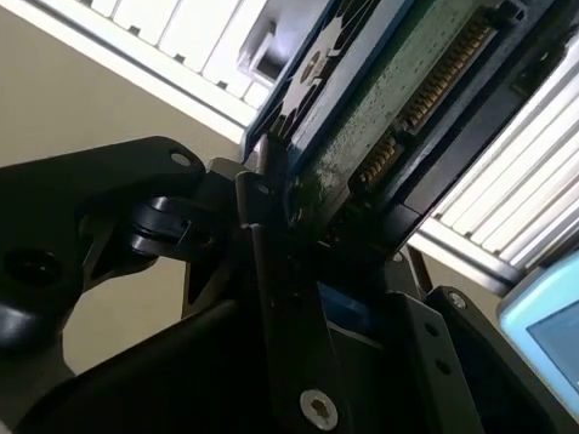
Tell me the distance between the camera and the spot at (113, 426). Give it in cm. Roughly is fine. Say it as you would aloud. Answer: six centimetres
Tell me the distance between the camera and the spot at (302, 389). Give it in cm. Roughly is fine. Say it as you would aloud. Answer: seven centimetres
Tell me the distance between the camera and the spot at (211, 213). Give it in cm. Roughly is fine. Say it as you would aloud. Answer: eleven centimetres
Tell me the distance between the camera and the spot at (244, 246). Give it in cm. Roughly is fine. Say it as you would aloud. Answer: ten centimetres
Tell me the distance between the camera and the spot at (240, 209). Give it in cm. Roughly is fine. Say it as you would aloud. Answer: eleven centimetres
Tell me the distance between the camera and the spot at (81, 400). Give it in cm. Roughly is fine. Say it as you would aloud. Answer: six centimetres
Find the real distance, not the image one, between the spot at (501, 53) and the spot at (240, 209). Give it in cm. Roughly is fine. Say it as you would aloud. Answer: six centimetres
